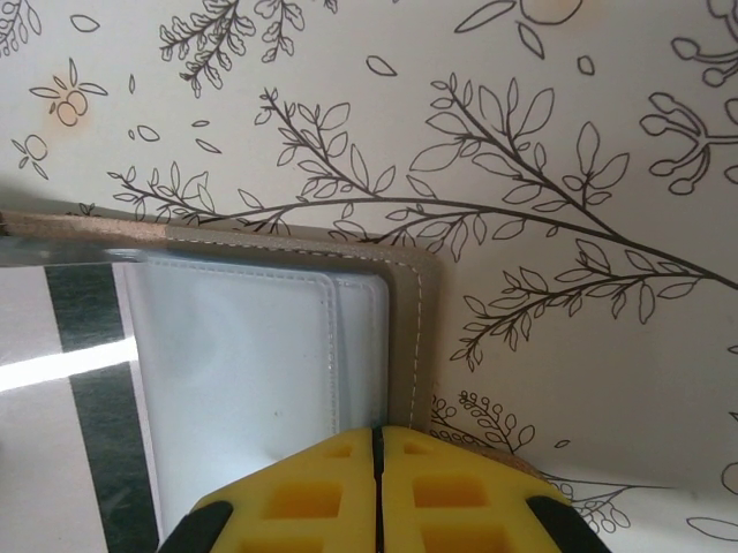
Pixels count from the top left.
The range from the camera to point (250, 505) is 6.3 cm.
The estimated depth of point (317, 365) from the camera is 8.8 cm.
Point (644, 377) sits 8.0 cm from the camera.
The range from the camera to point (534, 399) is 8.7 cm.
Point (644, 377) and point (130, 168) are 10.9 cm apart.
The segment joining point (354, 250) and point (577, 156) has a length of 4.2 cm.
